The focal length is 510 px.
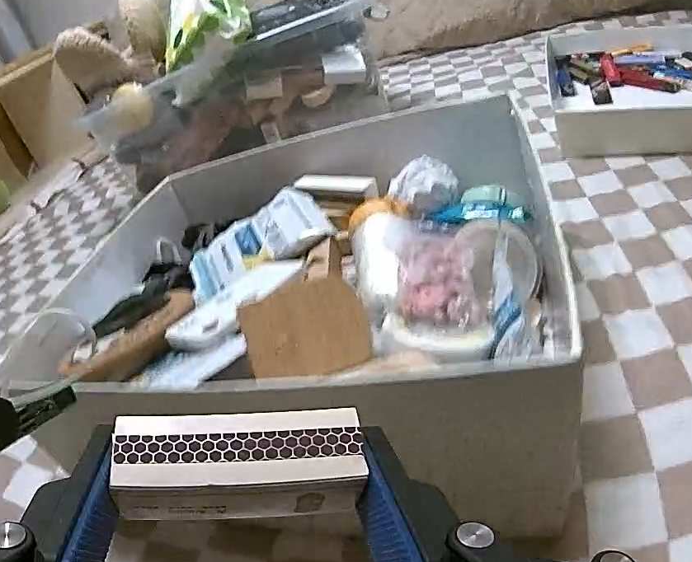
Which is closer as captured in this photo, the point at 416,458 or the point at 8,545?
the point at 8,545

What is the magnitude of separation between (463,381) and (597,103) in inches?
20.80

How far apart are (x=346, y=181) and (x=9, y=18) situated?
4.805 feet

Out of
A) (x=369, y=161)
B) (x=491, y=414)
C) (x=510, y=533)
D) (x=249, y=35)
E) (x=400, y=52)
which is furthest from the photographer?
(x=400, y=52)

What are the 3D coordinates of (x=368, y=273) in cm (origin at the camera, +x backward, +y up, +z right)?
(-27.0, 0.4, 1.2)

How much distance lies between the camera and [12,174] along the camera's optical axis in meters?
1.113

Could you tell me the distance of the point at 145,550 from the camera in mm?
245

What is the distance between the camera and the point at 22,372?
0.266 metres

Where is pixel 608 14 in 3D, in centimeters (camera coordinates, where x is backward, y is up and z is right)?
(-79.2, 50.5, 53.2)

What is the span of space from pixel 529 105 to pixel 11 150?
1.228m

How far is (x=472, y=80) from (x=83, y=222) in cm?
65.7

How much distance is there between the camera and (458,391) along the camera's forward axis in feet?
0.495

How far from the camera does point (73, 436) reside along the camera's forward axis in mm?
235

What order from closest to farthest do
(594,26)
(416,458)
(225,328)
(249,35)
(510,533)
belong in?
(416,458) → (510,533) → (225,328) → (249,35) → (594,26)

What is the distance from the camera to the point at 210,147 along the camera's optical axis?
559 mm

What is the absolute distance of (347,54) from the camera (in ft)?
1.723

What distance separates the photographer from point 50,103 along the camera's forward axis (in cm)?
105.8

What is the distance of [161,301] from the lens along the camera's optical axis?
0.990 ft

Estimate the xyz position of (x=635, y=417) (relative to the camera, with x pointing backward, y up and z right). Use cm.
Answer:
(-22.9, -6.7, 15.5)

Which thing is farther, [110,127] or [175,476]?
[110,127]

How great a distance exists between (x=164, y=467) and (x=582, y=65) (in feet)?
2.392

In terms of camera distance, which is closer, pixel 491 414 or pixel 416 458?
pixel 491 414

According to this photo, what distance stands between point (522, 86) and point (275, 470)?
2.230 ft
